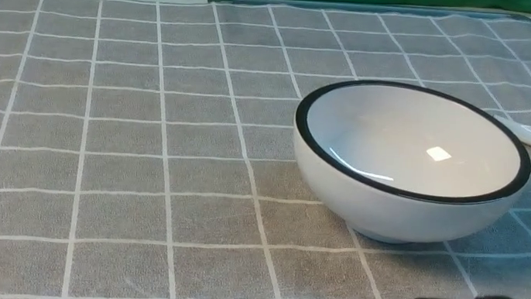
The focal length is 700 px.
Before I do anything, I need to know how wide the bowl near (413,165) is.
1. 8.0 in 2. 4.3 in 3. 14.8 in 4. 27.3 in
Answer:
2. 4.3 in
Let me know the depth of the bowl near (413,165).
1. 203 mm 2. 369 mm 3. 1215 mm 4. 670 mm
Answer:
2. 369 mm
